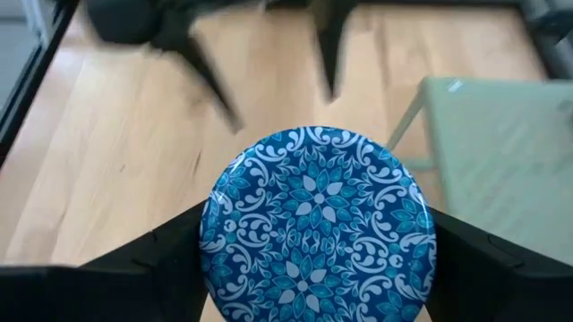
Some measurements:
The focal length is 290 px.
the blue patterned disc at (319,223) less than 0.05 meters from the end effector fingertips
Yes.
